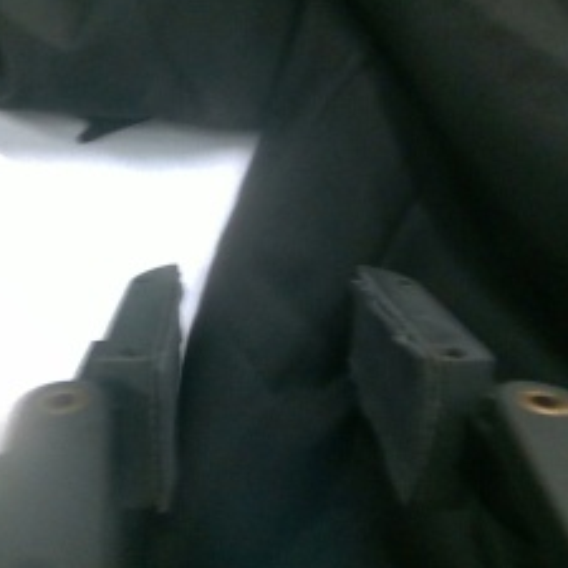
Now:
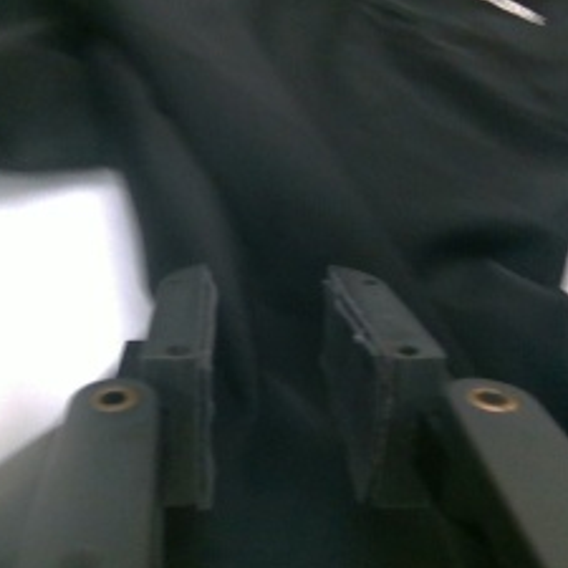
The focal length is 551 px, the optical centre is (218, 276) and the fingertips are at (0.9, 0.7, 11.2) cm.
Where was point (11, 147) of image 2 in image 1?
[194, 96]
